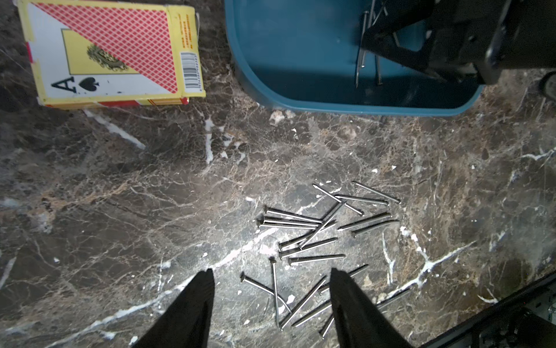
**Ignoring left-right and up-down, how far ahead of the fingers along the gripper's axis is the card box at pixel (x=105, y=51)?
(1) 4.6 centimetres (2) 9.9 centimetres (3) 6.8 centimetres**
2

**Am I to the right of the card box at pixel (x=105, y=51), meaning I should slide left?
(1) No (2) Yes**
2

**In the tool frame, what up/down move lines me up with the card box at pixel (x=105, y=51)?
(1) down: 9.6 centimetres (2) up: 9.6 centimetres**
2

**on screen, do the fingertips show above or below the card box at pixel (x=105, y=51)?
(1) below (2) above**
1

